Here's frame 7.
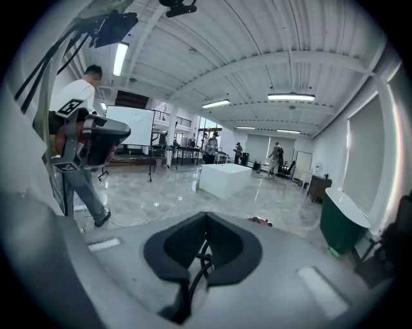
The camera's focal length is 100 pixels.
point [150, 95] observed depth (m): 2.67
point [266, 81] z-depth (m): 1.65
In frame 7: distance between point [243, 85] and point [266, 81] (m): 0.60
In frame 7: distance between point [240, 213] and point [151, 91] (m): 4.33
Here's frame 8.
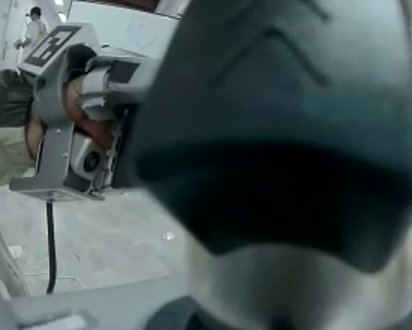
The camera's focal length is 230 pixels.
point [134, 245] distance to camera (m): 1.48
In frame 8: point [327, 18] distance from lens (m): 0.09
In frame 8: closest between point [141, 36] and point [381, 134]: point [381, 134]
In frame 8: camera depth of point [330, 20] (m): 0.09
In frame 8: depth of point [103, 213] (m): 1.80
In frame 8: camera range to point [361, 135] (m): 0.08
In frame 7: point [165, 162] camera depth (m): 3.84
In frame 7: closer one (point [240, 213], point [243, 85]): point [240, 213]
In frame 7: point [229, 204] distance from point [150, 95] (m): 4.09
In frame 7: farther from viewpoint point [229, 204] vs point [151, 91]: point [151, 91]
